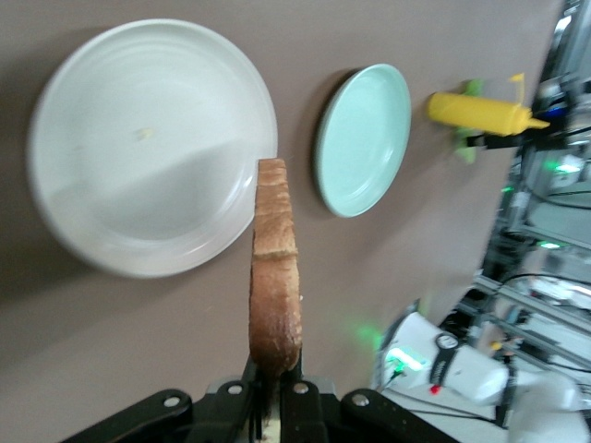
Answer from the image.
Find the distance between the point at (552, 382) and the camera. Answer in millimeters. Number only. 774
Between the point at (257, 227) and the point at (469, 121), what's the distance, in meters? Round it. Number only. 0.56
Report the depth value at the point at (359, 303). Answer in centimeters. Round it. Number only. 71
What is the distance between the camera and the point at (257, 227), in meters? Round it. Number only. 0.15
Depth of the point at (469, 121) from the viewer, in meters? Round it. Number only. 0.59
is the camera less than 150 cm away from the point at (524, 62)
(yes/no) Yes.
